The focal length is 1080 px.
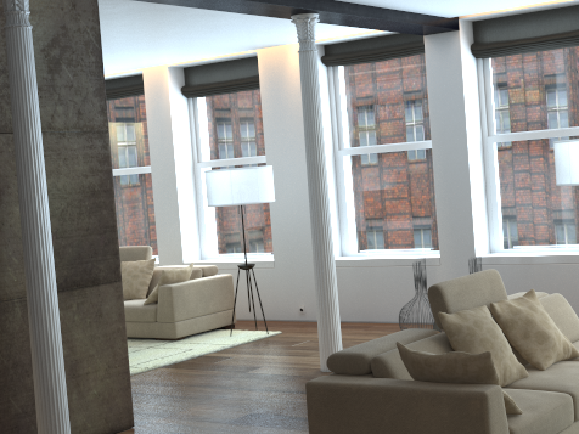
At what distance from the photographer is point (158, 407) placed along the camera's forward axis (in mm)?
7891

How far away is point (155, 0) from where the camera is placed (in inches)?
295

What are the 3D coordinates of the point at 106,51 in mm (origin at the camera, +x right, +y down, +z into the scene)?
(-1839, -1663, 10893)

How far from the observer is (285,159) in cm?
1182

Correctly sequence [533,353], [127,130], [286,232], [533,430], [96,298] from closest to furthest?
[533,430] < [533,353] < [96,298] < [286,232] < [127,130]

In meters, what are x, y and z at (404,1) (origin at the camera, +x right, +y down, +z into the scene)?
(0.97, -1.81, 9.07)

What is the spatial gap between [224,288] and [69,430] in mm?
5237

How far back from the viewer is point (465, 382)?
197 inches

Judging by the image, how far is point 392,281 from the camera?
1114 cm

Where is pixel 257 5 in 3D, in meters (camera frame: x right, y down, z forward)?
(-0.24, -1.57, 8.02)

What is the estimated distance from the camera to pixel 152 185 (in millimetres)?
13016

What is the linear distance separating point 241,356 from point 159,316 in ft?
5.12

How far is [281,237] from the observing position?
39.2ft

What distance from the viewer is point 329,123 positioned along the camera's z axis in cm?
1178

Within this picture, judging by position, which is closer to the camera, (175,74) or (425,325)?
(425,325)

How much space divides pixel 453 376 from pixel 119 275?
9.72 ft

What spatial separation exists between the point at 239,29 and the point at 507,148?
290cm

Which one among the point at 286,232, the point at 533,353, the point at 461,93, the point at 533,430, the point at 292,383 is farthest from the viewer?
the point at 286,232

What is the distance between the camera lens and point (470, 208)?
34.6 feet

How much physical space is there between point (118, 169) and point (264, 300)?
2.98 m

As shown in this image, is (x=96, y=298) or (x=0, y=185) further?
(x=96, y=298)

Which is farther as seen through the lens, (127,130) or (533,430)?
(127,130)

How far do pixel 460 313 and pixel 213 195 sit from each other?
528 cm
